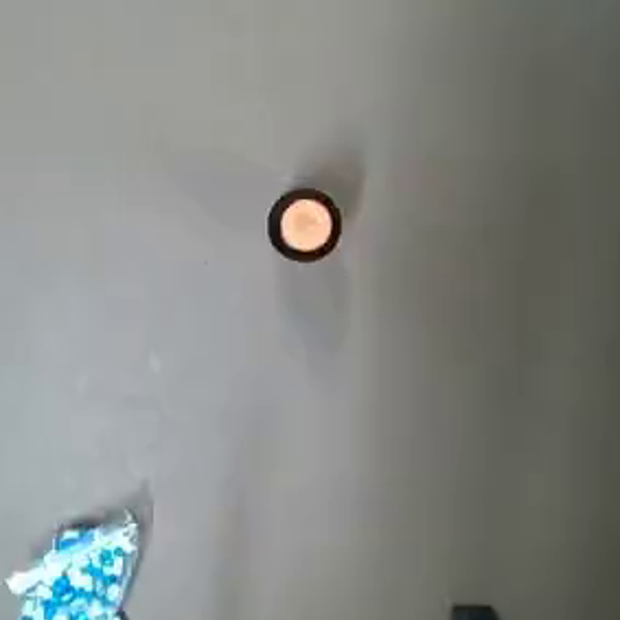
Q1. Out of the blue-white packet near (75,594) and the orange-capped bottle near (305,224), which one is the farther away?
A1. the blue-white packet

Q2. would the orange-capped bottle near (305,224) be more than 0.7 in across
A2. yes

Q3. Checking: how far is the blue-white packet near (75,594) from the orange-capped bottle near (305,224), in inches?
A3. 12.4 in

